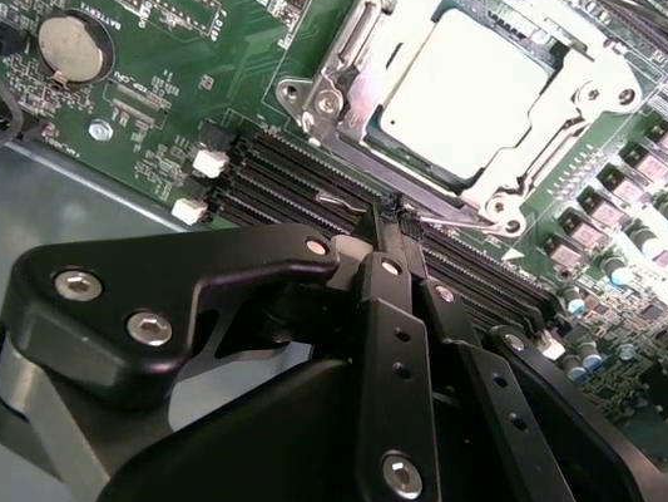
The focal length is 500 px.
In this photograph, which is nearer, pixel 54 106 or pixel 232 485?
pixel 232 485

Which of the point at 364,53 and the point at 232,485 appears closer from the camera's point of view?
the point at 232,485

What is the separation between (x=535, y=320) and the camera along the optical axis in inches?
7.76

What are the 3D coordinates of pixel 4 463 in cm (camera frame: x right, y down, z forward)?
(-17.8, 11.5, 27.0)

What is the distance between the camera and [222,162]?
0.16m

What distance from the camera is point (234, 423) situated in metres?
0.07

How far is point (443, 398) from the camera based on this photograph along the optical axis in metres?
0.09

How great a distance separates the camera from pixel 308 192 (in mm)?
182

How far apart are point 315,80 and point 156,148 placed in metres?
0.07

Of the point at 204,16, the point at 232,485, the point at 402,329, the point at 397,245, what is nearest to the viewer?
the point at 232,485

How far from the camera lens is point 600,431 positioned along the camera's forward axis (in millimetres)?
94

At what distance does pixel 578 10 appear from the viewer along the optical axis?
0.14m

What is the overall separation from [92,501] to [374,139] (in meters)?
0.13

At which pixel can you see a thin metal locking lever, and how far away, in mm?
(453, 224), 185 mm

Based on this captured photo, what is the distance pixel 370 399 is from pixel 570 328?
0.458 feet

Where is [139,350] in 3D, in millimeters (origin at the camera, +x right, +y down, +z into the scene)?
(-26, 14, 68)

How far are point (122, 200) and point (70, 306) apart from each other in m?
0.13

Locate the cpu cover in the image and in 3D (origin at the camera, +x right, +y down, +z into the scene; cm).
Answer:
(355,33), at (0.6, -6.5, 14.9)

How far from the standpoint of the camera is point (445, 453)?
8.0cm
